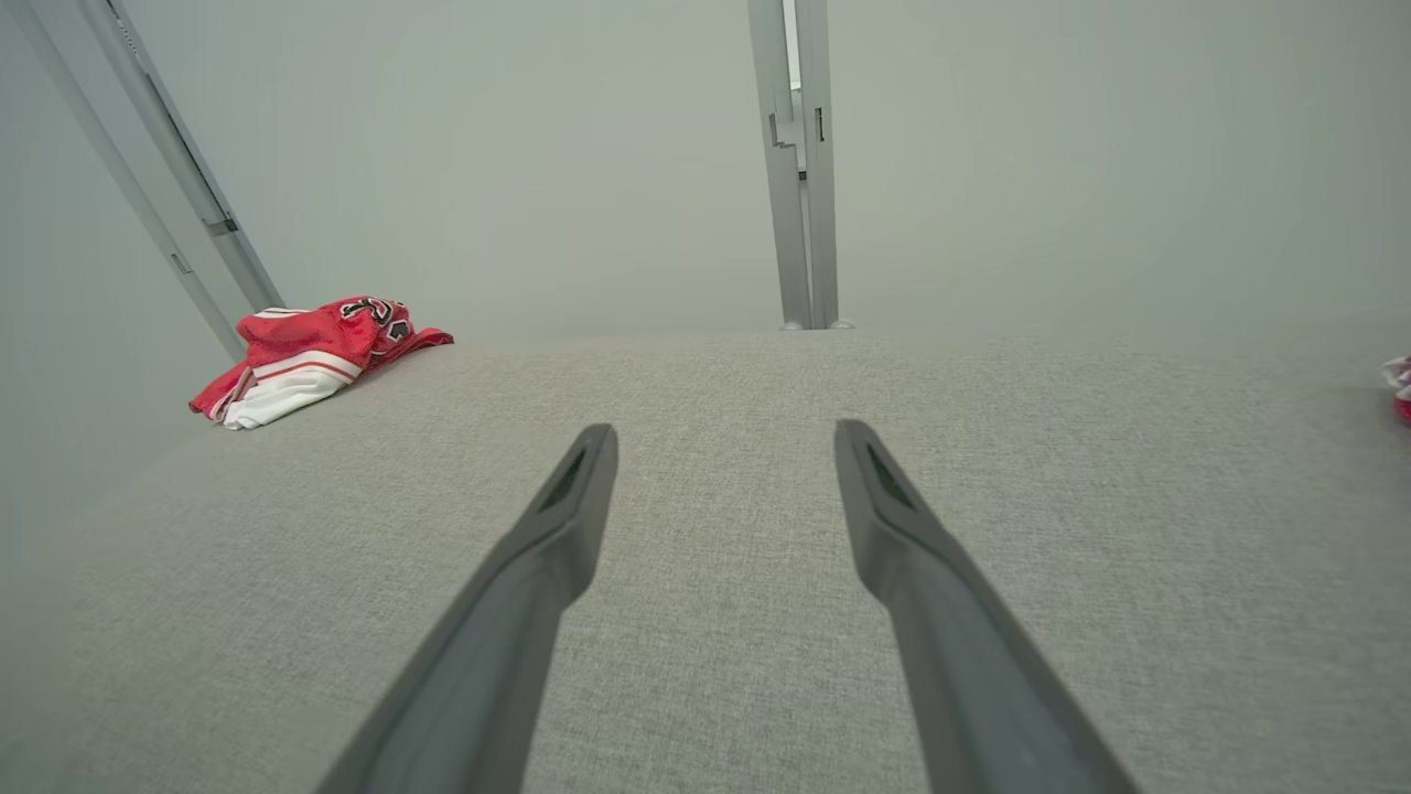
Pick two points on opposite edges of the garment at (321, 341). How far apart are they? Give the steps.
True span ~ 23.2 cm
Edge pixels: (194, 398), (404, 305)
Apparent span = sqrt((404 - 194)**2 + (398 - 305)**2) = 230 px
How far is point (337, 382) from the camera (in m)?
0.480
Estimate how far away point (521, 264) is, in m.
0.832
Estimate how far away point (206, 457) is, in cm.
43.4
